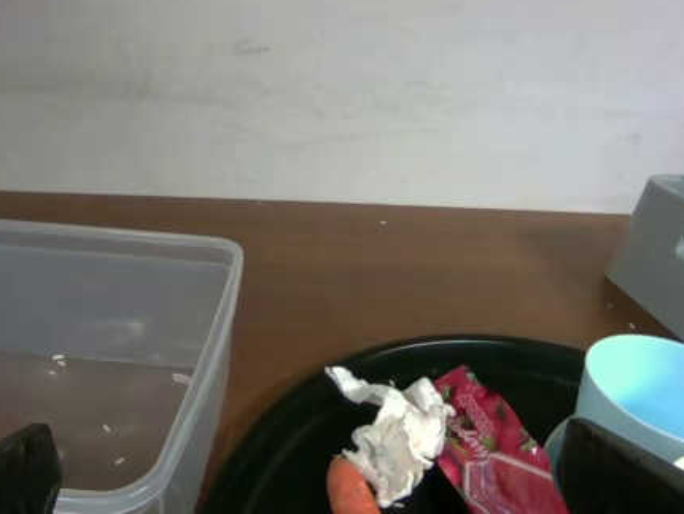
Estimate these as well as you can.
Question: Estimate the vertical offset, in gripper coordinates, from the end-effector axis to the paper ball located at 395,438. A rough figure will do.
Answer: 14cm down

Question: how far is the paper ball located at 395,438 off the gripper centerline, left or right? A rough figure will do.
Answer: 5cm right

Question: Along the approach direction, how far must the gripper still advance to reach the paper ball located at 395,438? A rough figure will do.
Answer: approx. 14cm

